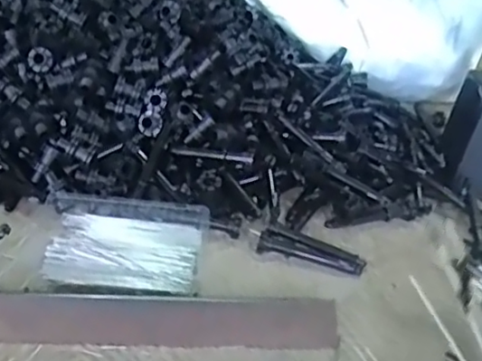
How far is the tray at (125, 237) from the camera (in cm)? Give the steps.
Edges: (45, 248), (198, 263)
True size: about 13.4 cm
Size in pixels = sqrt((198 - 45)^2 + (263 - 248)^2) = 154 px
Focal length: about 610 px
Distance = focal length * true size / size in pixels = 610 * 13.4 / 154 = 53.1 cm
